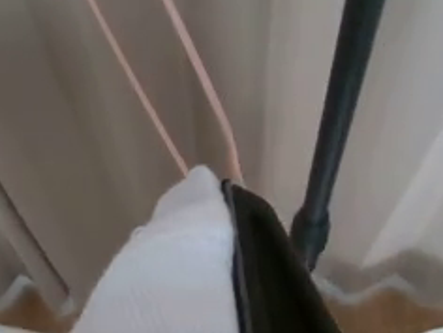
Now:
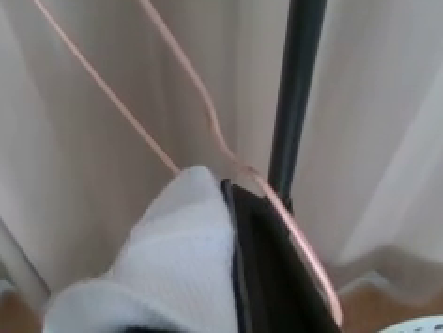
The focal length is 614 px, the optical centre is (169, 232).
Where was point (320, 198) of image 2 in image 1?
[351, 199]
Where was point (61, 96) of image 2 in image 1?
[86, 95]
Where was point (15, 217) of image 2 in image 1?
[37, 216]
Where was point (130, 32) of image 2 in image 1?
[158, 31]
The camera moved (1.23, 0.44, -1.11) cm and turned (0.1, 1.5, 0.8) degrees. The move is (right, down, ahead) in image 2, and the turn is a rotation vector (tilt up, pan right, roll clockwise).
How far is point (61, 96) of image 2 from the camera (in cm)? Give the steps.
Same point in image 1: (86, 95)
Lens distortion: small
Without the rotation = (86, 95) rotated by (-0.1, -1.5, -0.8) degrees = (68, 97)
Shift in x = 68 - 61 = 7 px, too small to triangulate
Depth ~ 81.2 cm
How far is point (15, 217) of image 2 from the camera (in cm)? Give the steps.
Same point in image 1: (37, 216)
Lens distortion: small
Without the rotation = (37, 216) rotated by (-0.1, -1.5, -0.8) degrees = (20, 219)
Shift in x = 20 - 15 = 5 px, too small to triangulate
Depth ~ 105.9 cm
